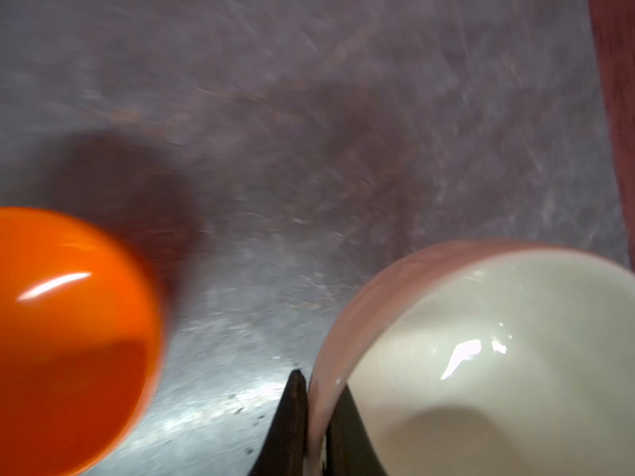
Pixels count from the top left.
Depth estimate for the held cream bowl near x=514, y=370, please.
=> Around 124 millimetres.
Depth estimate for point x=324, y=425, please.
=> Around 69 millimetres.
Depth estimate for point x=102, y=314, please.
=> Around 152 millimetres.
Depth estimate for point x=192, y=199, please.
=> Around 170 millimetres.
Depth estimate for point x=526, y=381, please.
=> Around 122 millimetres.
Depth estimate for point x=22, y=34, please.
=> Around 151 millimetres.
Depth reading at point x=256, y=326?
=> Around 181 millimetres.
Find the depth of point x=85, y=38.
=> Around 156 millimetres.
